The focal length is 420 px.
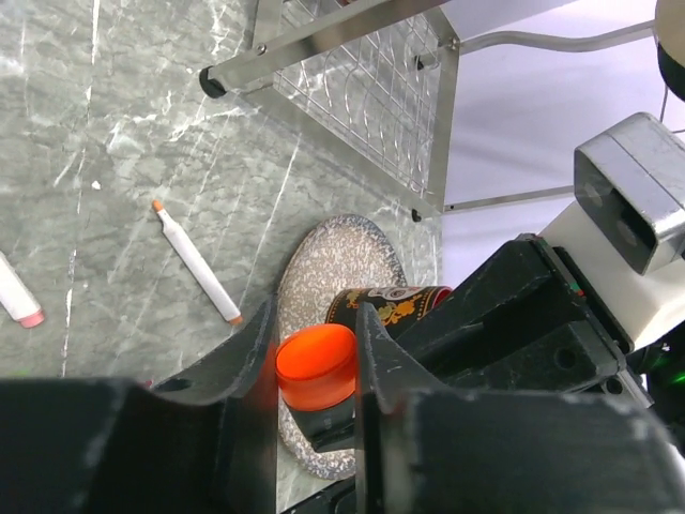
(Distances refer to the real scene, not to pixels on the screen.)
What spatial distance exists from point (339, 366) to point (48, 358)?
19.2cm

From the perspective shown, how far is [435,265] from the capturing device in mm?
708

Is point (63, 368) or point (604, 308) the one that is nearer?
point (604, 308)

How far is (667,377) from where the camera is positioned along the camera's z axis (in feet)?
0.757

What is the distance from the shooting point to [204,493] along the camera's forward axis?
62mm

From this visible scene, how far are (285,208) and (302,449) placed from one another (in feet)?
0.729

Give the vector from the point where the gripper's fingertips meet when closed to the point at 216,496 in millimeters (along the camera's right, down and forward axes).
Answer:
(-14, 21, -82)

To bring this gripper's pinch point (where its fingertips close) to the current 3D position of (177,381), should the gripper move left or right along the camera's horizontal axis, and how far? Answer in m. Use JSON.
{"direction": "left", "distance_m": 0.024}

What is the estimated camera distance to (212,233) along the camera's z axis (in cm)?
32.7

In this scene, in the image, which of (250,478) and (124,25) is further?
(124,25)

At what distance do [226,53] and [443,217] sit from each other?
544 millimetres

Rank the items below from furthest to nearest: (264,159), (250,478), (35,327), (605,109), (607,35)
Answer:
(605,109) > (607,35) > (264,159) > (35,327) > (250,478)

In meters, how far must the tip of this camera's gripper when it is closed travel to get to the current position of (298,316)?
0.247

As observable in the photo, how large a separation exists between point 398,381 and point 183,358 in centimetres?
25.6

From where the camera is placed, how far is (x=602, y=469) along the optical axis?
30mm

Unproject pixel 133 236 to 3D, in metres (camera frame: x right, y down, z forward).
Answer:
(-0.136, -0.015, 0.273)

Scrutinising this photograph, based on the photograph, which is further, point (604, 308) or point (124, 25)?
point (124, 25)

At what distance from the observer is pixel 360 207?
515 millimetres

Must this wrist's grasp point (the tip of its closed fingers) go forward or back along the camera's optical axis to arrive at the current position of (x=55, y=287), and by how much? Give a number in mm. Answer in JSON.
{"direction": "forward", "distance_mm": 84}

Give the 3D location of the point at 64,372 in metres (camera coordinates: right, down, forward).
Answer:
(-0.156, 0.064, 0.235)

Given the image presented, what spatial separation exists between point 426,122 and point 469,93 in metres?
0.155

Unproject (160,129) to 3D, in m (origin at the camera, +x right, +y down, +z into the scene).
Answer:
(-0.128, -0.092, 0.294)

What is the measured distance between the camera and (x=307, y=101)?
1.440ft

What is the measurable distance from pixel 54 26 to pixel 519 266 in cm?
28.4

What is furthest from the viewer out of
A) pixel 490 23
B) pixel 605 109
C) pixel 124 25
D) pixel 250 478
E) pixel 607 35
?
pixel 490 23

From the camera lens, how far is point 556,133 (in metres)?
0.702

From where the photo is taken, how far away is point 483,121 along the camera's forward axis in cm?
77.5
